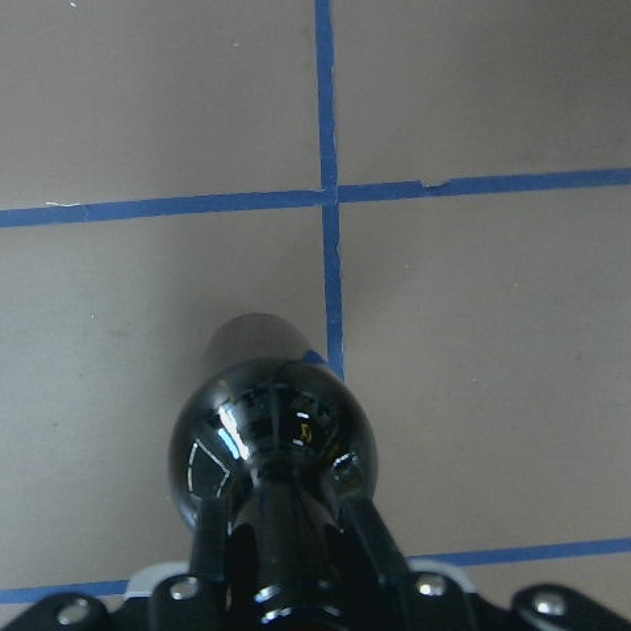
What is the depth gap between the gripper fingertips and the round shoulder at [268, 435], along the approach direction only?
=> The round shoulder at [268, 435] lies ahead of the gripper tips, along the gripper axis, by 30 millimeters.
